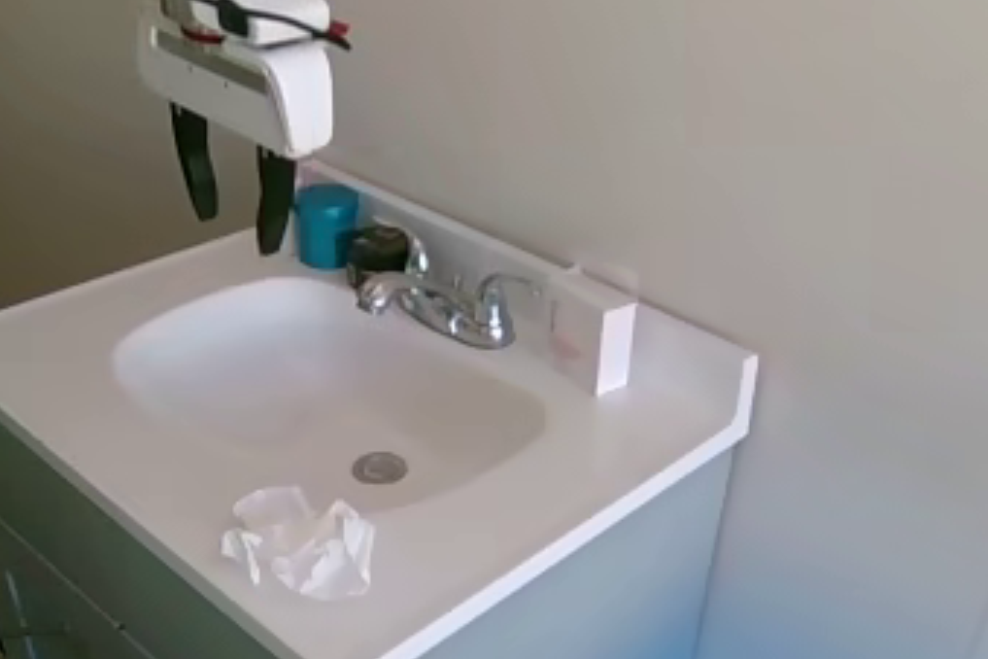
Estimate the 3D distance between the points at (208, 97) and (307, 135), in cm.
10.2
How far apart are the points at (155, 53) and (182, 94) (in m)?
0.039
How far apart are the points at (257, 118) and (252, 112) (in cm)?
0.7
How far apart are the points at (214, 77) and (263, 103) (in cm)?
5.9
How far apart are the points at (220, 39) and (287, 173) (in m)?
0.104
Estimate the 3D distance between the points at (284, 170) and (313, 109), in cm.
7.1
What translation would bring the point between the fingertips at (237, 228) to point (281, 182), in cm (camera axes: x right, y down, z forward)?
4.8, -2.2, -6.3
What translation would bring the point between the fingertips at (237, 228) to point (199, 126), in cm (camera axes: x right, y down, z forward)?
-2.5, -7.6, -2.3
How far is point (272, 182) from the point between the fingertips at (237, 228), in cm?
8.4
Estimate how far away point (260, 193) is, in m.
0.868
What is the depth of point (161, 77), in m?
0.885
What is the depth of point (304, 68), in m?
0.788
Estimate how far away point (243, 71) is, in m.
0.815
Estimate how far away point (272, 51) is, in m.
0.773
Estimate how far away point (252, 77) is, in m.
0.811
